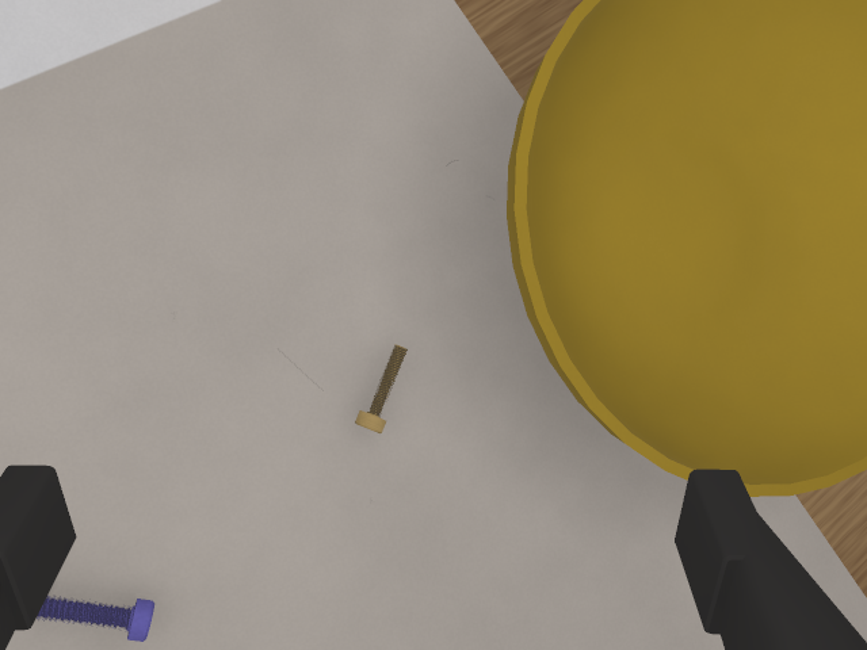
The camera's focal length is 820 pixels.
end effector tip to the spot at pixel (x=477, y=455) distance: 8.4 cm
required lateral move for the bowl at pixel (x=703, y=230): right
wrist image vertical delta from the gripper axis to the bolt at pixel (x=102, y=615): 5.3 cm down
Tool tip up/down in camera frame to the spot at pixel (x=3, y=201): up
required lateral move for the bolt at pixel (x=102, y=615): left
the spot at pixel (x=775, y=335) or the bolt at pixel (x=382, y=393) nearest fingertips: the bolt at pixel (x=382, y=393)
